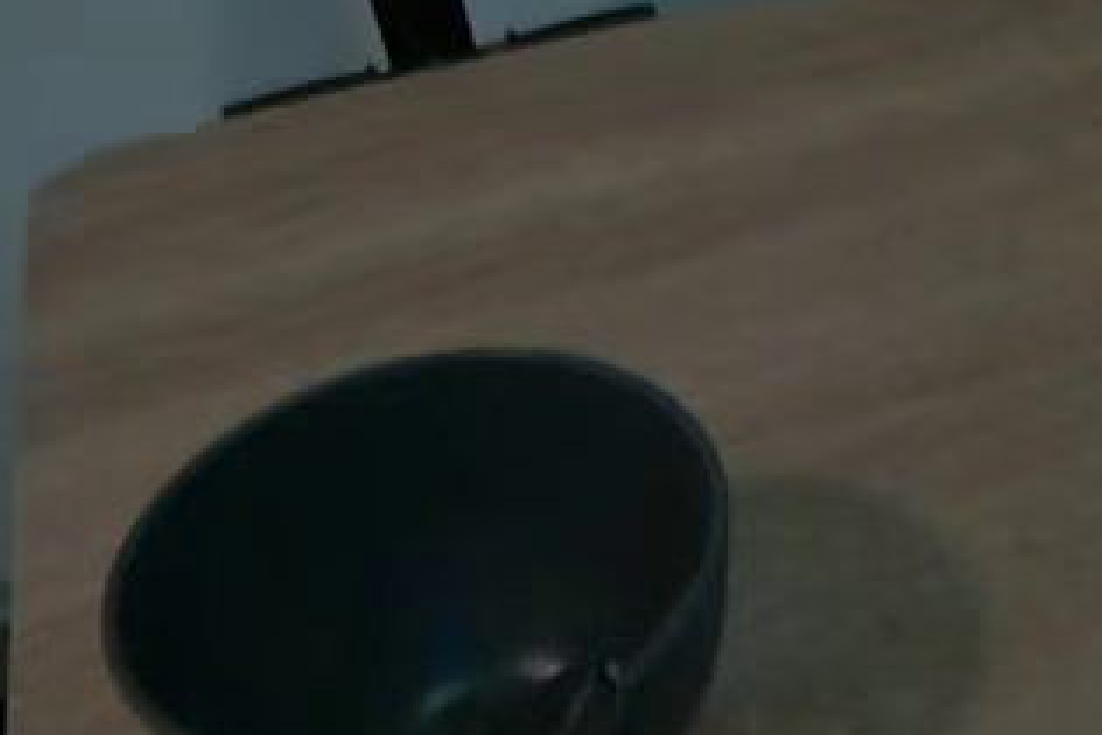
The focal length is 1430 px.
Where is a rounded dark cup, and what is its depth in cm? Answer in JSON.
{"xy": [432, 533], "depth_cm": 26.1}
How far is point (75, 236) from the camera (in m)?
0.433
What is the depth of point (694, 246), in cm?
39.8
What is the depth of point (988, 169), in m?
0.415
